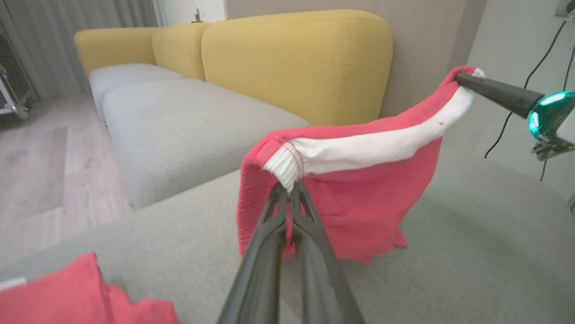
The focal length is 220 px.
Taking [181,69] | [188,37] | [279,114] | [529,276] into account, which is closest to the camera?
[529,276]

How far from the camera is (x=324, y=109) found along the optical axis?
77.6 centimetres

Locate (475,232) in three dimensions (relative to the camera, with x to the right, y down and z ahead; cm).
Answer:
(25.6, 8.2, 29.1)

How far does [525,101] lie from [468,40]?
818mm

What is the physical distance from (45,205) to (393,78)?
1.511 meters

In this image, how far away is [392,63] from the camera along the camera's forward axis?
0.844 m

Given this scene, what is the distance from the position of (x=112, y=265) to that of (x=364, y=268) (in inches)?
10.92

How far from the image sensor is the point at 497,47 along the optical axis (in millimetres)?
783

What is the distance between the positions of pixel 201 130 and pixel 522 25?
1142 millimetres

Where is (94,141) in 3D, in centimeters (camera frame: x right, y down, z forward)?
(-125.0, -20.1, 137.4)

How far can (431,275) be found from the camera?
9.22 inches

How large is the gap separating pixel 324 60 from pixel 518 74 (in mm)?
735

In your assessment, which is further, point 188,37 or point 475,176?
point 188,37

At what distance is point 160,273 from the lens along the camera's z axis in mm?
228

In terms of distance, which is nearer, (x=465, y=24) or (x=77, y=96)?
(x=465, y=24)

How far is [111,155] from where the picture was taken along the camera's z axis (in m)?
1.215

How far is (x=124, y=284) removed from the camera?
216 mm

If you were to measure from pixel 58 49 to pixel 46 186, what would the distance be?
232.2 cm

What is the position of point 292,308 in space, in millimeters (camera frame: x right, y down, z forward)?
(4, 125, 199)

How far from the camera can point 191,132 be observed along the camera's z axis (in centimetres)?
60.4

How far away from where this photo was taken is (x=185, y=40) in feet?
4.736

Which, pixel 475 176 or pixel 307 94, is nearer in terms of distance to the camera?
pixel 475 176

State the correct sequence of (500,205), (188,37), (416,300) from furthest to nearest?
(188,37)
(500,205)
(416,300)
